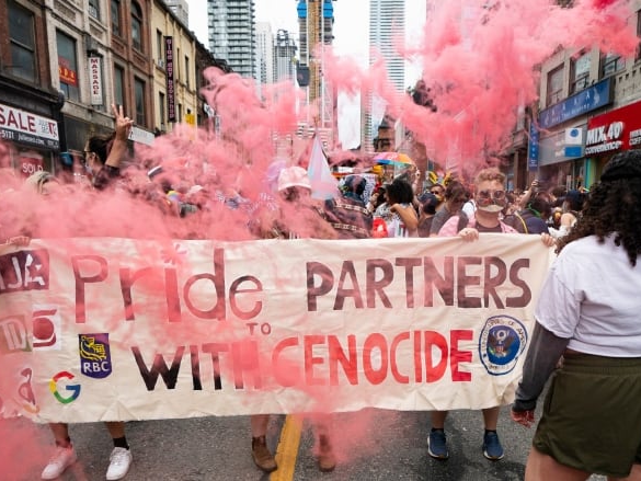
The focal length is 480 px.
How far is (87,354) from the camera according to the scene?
3.19m

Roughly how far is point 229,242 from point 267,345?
76 cm

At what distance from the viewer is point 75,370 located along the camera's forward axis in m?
3.19

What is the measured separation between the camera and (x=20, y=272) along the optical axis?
10.5 feet

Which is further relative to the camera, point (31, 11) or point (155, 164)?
point (31, 11)

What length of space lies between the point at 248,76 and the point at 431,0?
9.51ft

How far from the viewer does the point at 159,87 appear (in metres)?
28.4

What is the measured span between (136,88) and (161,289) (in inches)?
1008

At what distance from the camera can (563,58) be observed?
2011cm

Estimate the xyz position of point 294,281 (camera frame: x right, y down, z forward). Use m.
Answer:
(-0.18, 0.28, 3.28)

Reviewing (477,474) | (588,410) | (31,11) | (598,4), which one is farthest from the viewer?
(31,11)

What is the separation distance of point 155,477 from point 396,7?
5.87 metres

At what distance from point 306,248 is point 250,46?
511 inches

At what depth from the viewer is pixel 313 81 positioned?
26.6ft

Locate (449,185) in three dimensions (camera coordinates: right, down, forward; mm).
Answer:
(1440, -612, 5343)

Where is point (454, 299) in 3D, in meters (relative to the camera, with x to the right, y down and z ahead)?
(0.93, 0.41, 3.33)

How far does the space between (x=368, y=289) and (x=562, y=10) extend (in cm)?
428

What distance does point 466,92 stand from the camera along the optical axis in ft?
19.9

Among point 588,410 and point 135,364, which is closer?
point 588,410

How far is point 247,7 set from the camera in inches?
707

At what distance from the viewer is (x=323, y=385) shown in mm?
3261

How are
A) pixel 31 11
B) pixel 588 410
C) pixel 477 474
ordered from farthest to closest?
1. pixel 31 11
2. pixel 477 474
3. pixel 588 410

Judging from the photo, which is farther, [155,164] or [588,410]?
[155,164]
